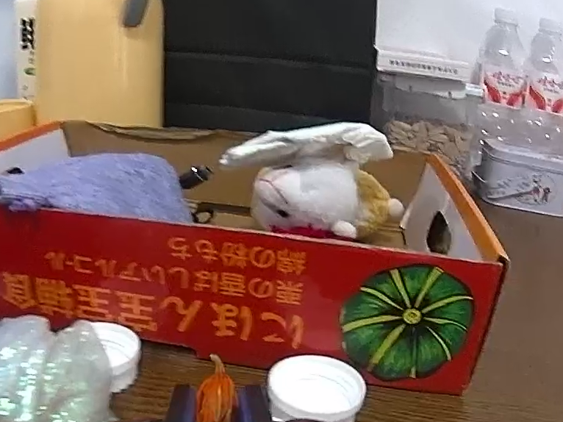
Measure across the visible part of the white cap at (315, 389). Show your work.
True span ~ 4.2 cm
Edges: (266, 385), (366, 394)
Apparent span = sqrt((366 - 266)**2 + (394 - 385)**2) = 100 px
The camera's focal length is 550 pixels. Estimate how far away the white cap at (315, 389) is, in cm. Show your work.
Distance from the camera = focal length * true span / apparent span = 550 * 4.2 / 100 = 23.1 cm
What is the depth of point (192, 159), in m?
0.456
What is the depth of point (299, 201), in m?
0.312
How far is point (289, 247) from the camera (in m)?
0.225
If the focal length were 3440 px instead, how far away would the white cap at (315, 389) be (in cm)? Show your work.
Distance from the camera = focal length * true span / apparent span = 3440 * 4.2 / 100 = 144.5 cm
